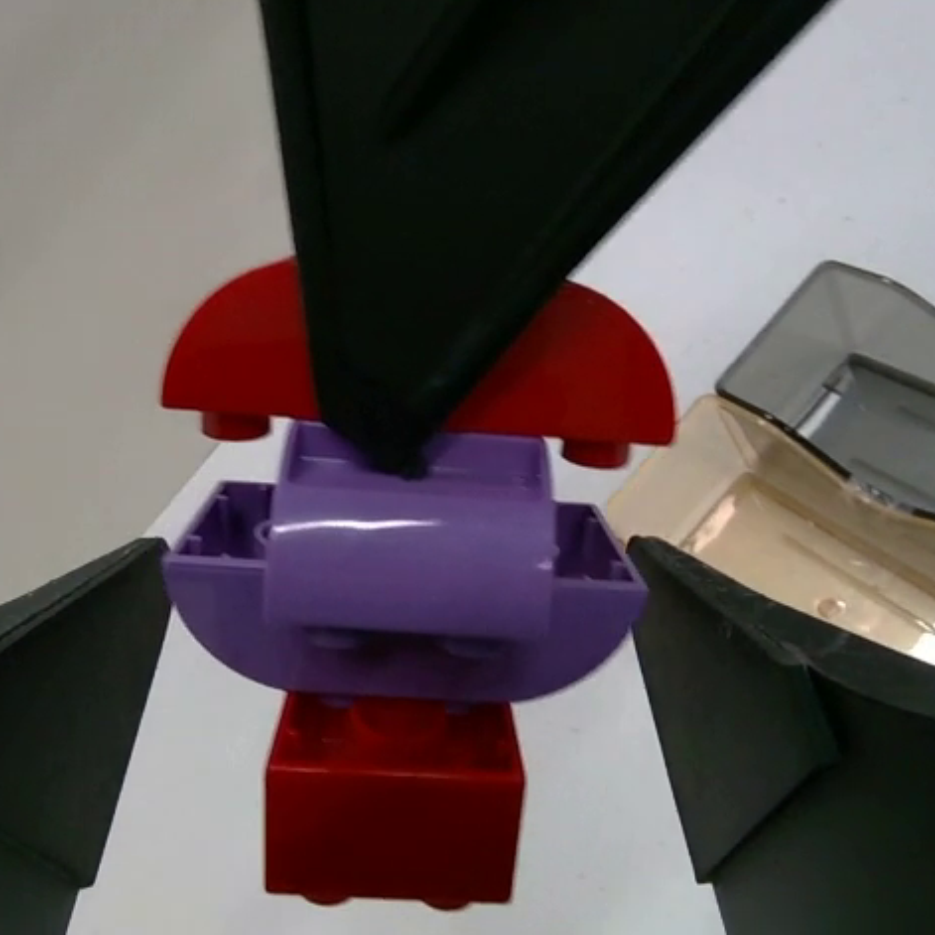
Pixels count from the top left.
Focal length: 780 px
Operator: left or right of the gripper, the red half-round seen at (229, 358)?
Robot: left
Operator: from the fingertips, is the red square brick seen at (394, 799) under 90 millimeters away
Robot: yep
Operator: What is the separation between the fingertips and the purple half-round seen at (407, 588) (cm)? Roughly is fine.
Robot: 7 centimeters
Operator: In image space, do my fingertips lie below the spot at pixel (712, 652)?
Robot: nope
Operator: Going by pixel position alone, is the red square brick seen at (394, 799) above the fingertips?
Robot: nope
